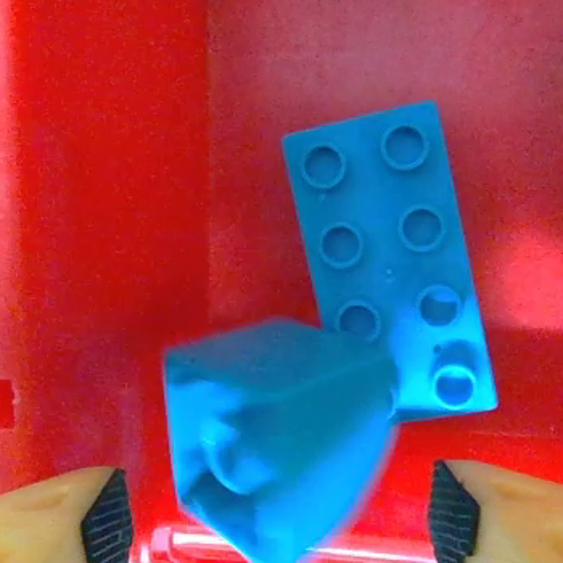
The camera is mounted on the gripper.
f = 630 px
From the jaws, how far left or right is the red bin at x=557, y=61? (Unit: inches)
Answer: 2.4 to the right
how much up/down does the arm need to go, in the tool frame, to face the red bin at x=557, y=61 straight on
(Unit: inches)
Answer: 2.1 up
How far must you still advance to be level with the red bin at x=557, y=61? (Unit: inches) Leave out the unit.
Answer: 2.7
How long is a straight line from the fingertips to the blue brick at x=267, y=456? (Unit: inches) Leave out the unit.
Answer: 0.2
